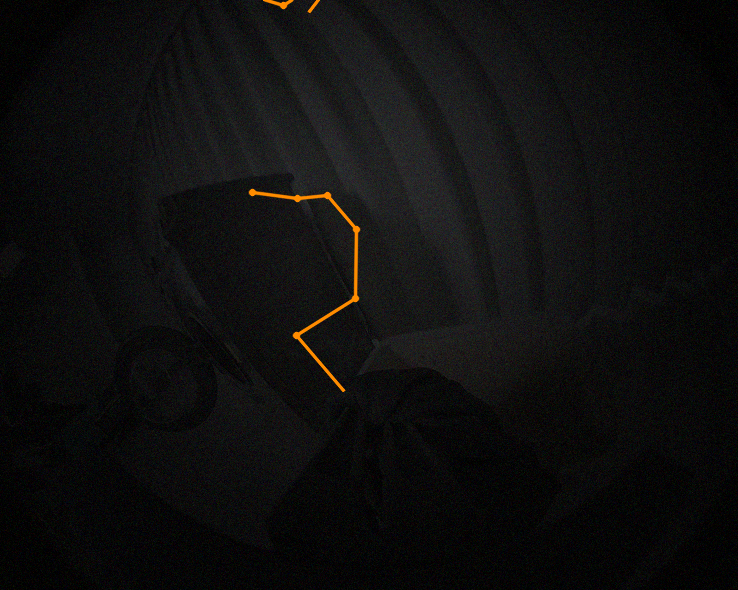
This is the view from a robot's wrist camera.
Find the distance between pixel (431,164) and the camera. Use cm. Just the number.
51.2
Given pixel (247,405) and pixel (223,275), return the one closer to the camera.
pixel (223,275)
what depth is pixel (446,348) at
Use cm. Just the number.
38.2
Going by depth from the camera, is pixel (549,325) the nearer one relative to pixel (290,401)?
Yes
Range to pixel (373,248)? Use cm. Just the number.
77.5
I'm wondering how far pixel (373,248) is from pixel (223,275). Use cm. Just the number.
54.4
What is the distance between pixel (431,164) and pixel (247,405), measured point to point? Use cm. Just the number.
148.5
